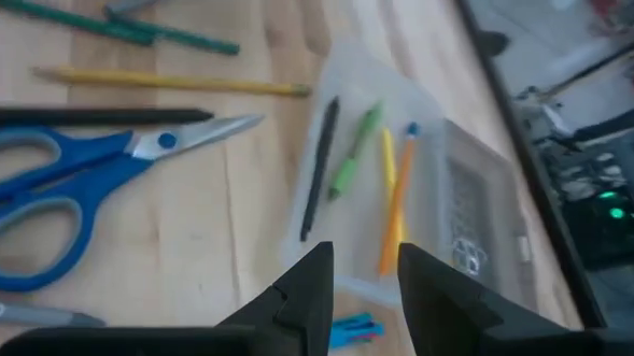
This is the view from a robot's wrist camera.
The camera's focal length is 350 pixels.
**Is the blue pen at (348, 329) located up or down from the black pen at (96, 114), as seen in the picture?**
down

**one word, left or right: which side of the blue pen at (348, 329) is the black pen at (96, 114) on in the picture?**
left

